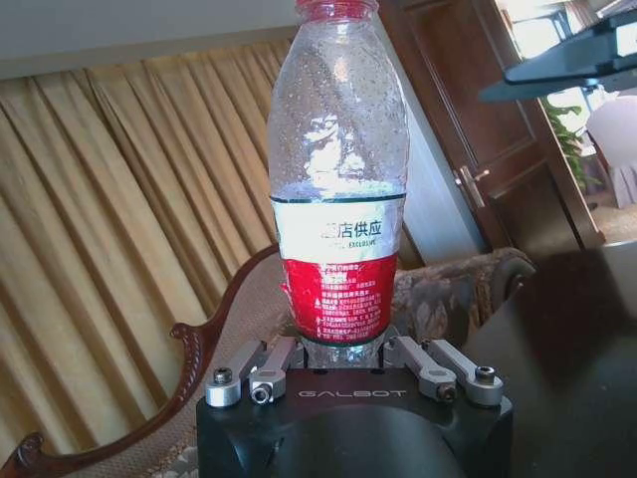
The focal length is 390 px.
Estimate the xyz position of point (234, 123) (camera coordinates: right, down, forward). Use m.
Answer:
(-0.548, -0.773, 2.510)

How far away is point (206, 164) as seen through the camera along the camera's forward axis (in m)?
2.359

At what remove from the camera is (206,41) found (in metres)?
2.349

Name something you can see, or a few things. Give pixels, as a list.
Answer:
- bottle (339, 188)

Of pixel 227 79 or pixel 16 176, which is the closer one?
pixel 16 176

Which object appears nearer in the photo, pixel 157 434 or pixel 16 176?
pixel 157 434

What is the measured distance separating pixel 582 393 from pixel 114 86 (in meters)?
2.462

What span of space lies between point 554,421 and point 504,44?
7.947ft

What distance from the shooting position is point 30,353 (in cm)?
171.6

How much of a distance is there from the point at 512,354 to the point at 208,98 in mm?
2374

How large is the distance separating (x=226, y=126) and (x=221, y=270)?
91.6 cm

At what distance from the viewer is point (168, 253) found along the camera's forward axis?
2.055m

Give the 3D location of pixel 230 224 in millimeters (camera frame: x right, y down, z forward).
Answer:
(-539, -120, 2365)

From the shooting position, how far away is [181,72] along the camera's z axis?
239.0 centimetres

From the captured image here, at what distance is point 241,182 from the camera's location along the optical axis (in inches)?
96.67

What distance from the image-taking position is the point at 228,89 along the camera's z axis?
254.0 cm

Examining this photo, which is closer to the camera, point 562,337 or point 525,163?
point 562,337

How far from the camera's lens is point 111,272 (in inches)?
76.26
